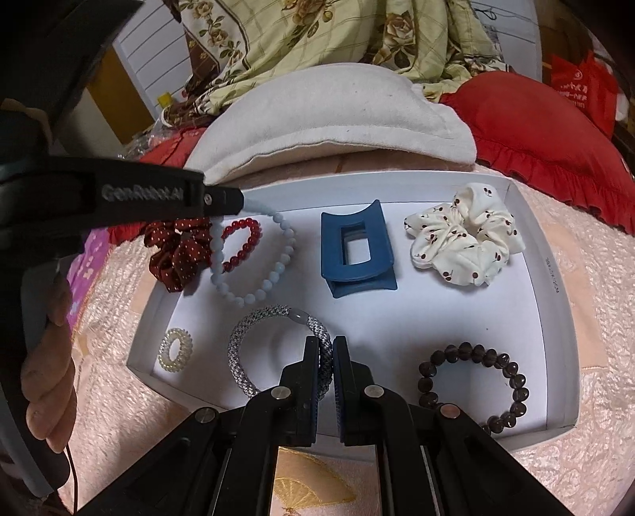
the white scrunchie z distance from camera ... 13.9 cm
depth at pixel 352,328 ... 16.3 cm
